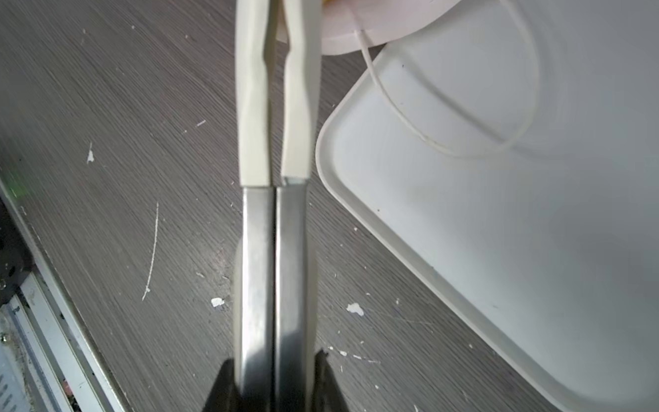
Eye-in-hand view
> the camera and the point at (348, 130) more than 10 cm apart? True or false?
true
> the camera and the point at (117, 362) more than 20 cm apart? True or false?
true
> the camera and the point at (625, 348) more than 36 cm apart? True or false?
false
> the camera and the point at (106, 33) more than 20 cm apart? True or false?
true
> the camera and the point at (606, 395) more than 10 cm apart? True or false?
true
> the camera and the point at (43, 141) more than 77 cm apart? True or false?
false
